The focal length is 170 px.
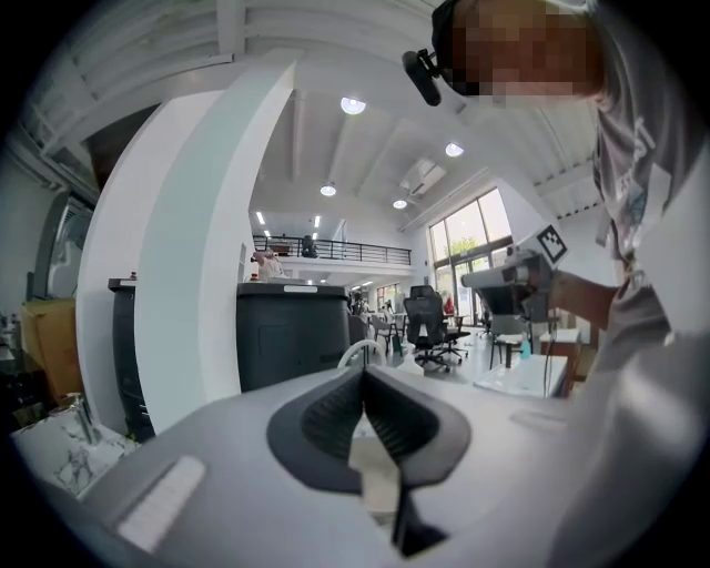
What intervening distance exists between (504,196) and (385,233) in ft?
13.680

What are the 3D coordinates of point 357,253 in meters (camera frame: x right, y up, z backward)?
(-0.047, 1.153, -6.200)

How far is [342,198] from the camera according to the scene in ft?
18.368

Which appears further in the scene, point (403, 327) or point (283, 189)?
point (283, 189)

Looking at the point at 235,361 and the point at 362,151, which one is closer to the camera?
the point at 235,361

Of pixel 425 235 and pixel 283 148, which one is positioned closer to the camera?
pixel 283 148

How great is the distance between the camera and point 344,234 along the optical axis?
19.442ft

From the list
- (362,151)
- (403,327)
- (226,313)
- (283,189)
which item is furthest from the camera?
(283,189)

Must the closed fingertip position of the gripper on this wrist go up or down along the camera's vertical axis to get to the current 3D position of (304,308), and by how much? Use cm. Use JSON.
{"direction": "down", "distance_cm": 5.2}

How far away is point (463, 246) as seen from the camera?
197.43 inches

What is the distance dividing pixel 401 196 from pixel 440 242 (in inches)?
88.43

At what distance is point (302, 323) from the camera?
26.85 inches

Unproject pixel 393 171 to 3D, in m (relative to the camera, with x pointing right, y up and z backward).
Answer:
(1.075, 3.561, -4.663)

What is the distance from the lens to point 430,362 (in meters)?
2.371

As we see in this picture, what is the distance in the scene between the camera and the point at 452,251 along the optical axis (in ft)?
17.873

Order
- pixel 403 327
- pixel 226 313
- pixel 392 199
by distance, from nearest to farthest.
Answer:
pixel 226 313
pixel 403 327
pixel 392 199

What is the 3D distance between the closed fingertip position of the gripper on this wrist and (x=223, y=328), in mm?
517

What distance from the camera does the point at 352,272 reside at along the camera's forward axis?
19.802 ft

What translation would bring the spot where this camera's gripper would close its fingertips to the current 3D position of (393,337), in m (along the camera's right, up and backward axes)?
(0.633, -0.951, -2.929)

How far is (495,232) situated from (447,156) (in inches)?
102.79

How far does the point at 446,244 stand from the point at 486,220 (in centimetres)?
166.3

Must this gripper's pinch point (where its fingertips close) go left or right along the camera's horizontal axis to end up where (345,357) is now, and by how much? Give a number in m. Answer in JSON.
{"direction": "left", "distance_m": 0.044}

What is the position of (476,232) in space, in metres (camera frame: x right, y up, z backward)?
(3.675, 1.631, -4.533)

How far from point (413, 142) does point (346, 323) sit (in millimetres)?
5157

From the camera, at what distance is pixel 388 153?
160.04 inches

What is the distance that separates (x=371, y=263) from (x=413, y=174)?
334.5cm

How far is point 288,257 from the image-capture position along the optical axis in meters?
5.372
